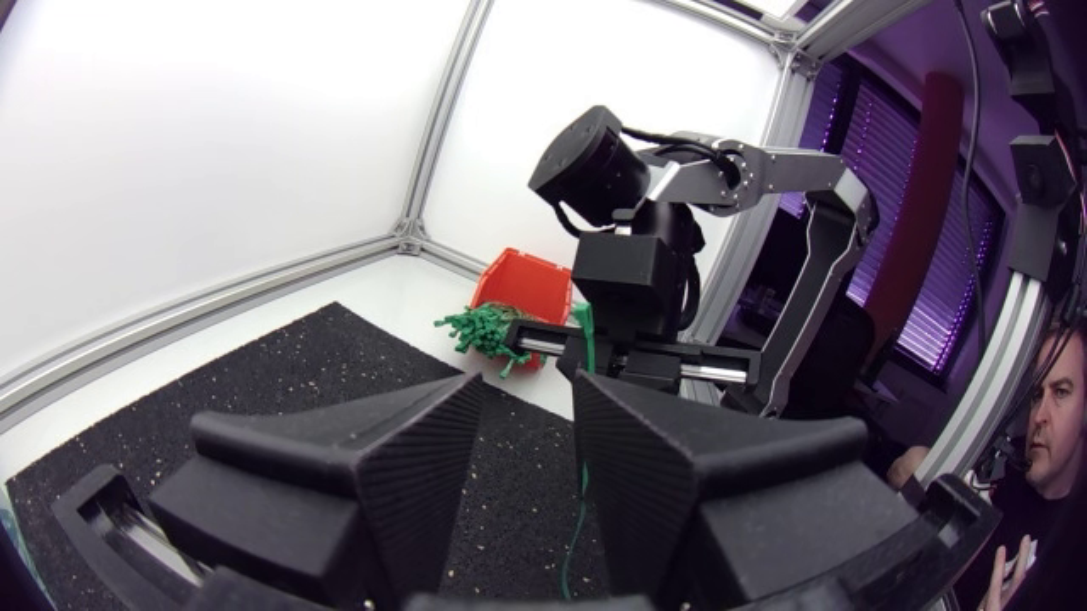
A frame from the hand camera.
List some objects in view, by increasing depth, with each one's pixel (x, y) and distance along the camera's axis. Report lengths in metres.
- black speckled mat: [518, 513], 0.331 m
- red plastic bin: [542, 289], 0.760 m

